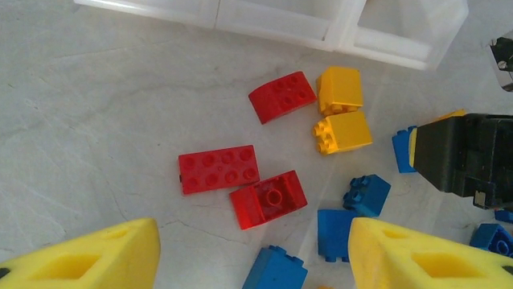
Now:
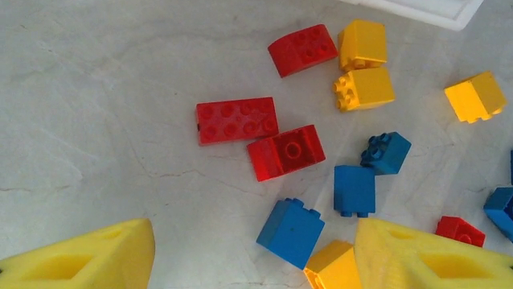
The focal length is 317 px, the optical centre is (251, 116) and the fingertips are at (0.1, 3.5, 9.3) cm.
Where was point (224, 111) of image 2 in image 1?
[205, 161]
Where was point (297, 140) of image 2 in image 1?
[278, 187]
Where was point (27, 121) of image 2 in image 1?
[11, 179]
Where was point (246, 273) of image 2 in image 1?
out of view
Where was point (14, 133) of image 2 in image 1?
out of view
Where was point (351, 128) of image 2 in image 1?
[333, 171]
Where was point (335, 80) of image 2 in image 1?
[315, 125]
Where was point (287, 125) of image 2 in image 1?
[268, 171]
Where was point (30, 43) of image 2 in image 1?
[16, 101]
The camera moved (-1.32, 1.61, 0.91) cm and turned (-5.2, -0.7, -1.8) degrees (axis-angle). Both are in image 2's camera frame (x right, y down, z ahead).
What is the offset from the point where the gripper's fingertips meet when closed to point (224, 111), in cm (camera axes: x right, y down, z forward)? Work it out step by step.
Same point in image 1: (205, 161)
Lens distortion: small
With the camera's turn undone = (205, 161) rotated by (5.2, 0.7, 1.8) degrees = (208, 131)
Parallax in y = 131 - 111 = 20 px
Pixels from centre = 131 - 116 = 15 px
Depth = (focal length * move down - pixels from centre * move ahead) / parallax = (317 * 1.61 - 15 * 0.91) / 20 = (510.37 - 13.65) / 20 = 496.72 / 20 = 24.8 cm
Right of the camera = (x - centre x) * depth / focal length = (224 - 251) * 24.8 / 317 = -2.1 cm
Down from the camera = (y - centre y) * depth / focal length = (111 - 116) * 24.8 / 317 = -0.4 cm
Offset = (right, down, depth) - fingertips = (-2.1, -0.4, 24.8) - (0.1, 3.5, 9.3) = (-2.2, -3.9, 15.5) cm
Would closing now pinch that exact spot? no
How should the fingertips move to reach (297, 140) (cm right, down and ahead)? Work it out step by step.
Same point in image 1: (278, 187)
Lens distortion: small
With the camera's turn undone = (278, 187) rotated by (5.2, 0.7, 1.8) degrees = (280, 158)
Parallax in y = 158 - 140 = 18 px
Pixels from centre = 158 - 116 = 42 px
Depth = (focal length * move down - pixels from centre * move ahead) / parallax = (317 * 1.61 - 42 * 0.91) / 18 = (510.37 - 38.22) / 18 = 472.15 / 18 = 26.2 cm
Right of the camera = (x - centre x) * depth / focal length = (297 - 251) * 26.2 / 317 = 3.8 cm
Down from the camera = (y - centre y) * depth / focal length = (140 - 116) * 26.2 / 317 = 2.0 cm
Offset = (right, down, depth) - fingertips = (3.8, 2.0, 26.2) - (0.1, 3.5, 9.3) = (3.7, -1.5, 16.9) cm
Would closing now pinch that exact spot? no
